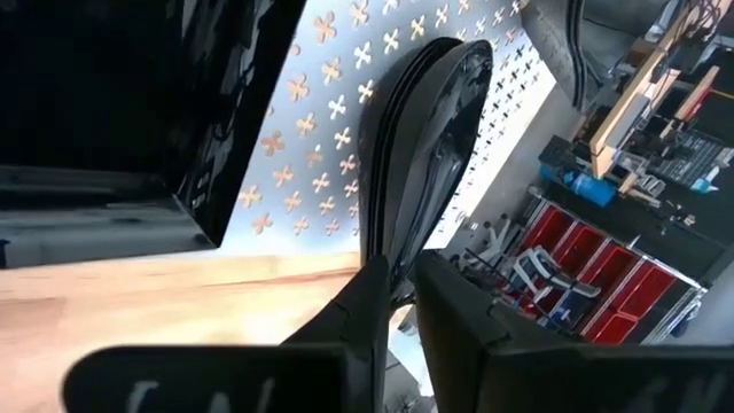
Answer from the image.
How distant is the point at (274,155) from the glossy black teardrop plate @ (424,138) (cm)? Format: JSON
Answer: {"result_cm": 4.4}
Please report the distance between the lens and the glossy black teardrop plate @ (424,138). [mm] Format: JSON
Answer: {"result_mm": 111}
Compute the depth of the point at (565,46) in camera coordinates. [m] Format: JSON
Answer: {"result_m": 0.127}
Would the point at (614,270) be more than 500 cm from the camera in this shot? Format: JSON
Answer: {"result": false}
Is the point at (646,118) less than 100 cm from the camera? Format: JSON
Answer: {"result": false}
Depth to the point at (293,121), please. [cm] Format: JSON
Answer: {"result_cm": 9.8}
